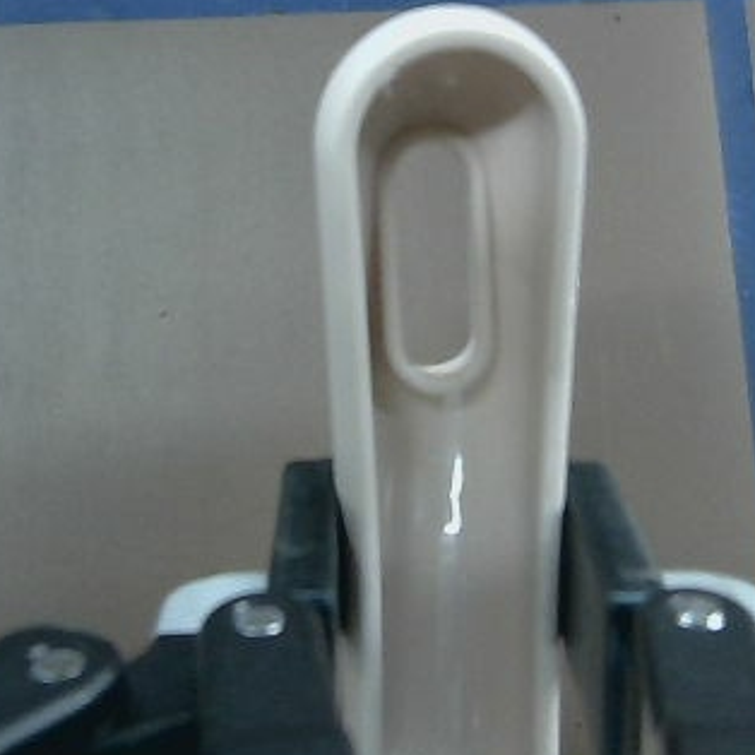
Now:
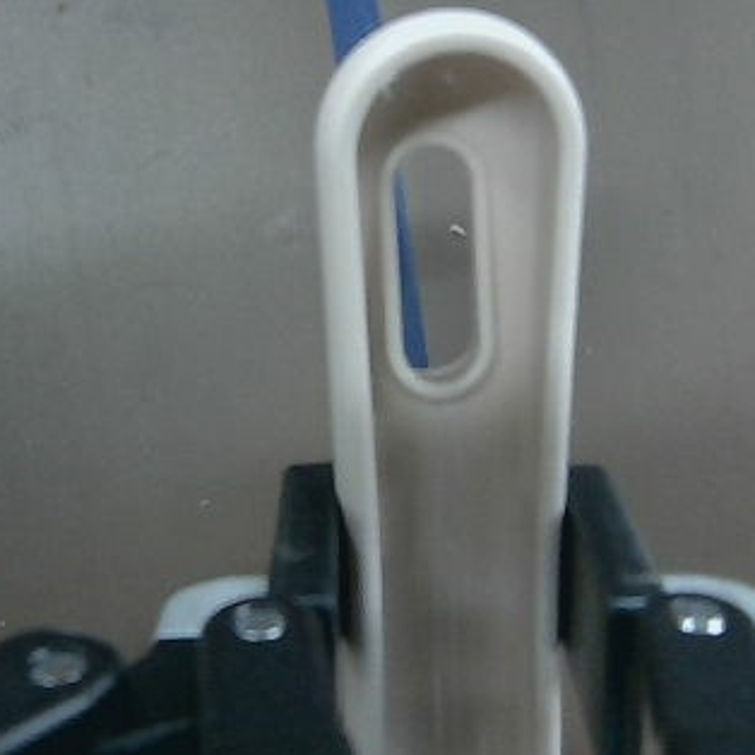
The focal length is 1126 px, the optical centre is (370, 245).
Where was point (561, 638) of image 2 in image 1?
on the gripper
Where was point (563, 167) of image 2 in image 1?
moved
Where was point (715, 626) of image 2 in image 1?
on the gripper
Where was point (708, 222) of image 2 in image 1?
[27, 411]
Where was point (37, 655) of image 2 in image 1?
on the gripper
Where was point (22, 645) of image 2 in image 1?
on the gripper
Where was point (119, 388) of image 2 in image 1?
out of view
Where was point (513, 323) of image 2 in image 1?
moved
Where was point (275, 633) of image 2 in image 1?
on the gripper
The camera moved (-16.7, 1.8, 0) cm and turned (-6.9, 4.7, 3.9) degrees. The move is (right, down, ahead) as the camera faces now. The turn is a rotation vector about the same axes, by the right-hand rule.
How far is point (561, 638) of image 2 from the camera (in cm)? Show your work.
Same point in image 1: it moves with the camera, so can't triangulate
Depth by eye ≈ 14.9 cm
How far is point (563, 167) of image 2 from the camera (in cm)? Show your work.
Same point in image 1: it moved, so can't triangulate
Depth by eye ≈ 14.0 cm
